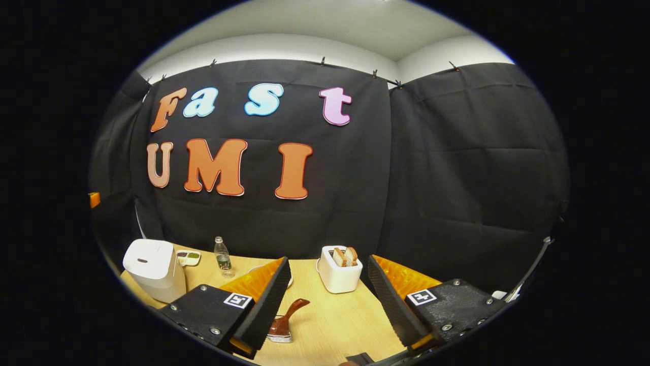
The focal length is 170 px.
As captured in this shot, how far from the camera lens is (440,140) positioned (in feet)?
1.98

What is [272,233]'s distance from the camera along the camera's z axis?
77.6 centimetres

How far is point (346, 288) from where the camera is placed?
1.613 ft

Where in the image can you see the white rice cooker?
(152, 269)

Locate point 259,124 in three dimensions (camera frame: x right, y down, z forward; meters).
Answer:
(-0.328, -0.346, 0.697)

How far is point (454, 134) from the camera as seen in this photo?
0.53m

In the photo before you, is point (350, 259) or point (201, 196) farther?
point (201, 196)

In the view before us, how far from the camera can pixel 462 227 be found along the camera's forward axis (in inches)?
18.16

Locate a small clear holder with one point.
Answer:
[281, 338]

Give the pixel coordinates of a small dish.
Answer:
(188, 258)

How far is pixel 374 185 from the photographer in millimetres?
866

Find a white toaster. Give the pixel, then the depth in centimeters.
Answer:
[339, 272], 47.7 centimeters

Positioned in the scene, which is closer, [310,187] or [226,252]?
[226,252]

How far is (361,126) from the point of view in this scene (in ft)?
2.71

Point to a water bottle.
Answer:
(221, 260)

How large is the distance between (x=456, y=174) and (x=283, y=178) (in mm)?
791

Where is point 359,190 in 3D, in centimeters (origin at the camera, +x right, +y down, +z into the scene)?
(17.5, 2.6, 85.0)

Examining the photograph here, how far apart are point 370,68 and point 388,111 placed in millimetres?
491

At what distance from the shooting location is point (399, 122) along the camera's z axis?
0.83 metres

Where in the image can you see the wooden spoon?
(288,314)

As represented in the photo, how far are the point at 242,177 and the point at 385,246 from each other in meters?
0.85

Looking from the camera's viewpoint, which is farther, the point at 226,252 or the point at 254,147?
the point at 254,147

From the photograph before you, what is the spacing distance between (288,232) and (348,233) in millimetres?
324
